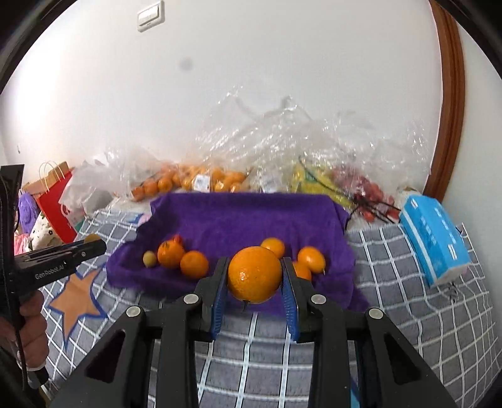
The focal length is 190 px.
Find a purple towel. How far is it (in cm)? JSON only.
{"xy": [216, 225], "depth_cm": 34.5}
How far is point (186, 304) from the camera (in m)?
0.071
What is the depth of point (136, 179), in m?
0.365
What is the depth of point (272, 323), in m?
0.202
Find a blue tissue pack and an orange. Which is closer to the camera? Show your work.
Blue tissue pack: at (419, 217), depth ~ 23.3 cm
Orange: at (255, 271), depth ~ 9.8 cm
Depths: 9.8 < 23.3
Closer to the camera: orange
